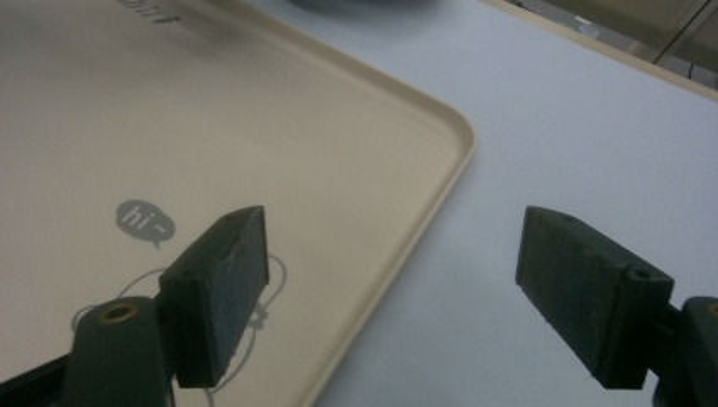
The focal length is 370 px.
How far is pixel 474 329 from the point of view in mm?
170

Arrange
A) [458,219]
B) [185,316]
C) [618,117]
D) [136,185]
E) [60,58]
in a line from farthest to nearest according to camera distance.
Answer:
[618,117]
[60,58]
[458,219]
[136,185]
[185,316]

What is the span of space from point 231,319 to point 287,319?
0.274 feet

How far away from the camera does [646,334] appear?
0.071m

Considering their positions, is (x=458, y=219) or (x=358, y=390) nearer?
(x=358, y=390)

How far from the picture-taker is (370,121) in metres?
0.244

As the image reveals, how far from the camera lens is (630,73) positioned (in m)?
0.368

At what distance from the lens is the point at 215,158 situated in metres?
0.202

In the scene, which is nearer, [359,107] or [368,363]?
[368,363]

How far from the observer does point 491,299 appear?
0.181m

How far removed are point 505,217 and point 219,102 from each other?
18.9cm

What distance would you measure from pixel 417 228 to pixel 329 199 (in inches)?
1.94

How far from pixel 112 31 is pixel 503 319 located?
31.1 centimetres

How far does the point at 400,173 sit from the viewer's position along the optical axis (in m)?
0.219

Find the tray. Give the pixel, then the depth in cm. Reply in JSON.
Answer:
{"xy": [256, 153], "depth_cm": 21.0}

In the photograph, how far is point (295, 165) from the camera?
0.687ft

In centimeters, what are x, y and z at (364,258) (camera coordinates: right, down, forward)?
(0.4, 2.6, 17.9)

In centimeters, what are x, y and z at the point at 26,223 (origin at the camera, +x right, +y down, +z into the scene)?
(-14.6, 0.8, 16.1)
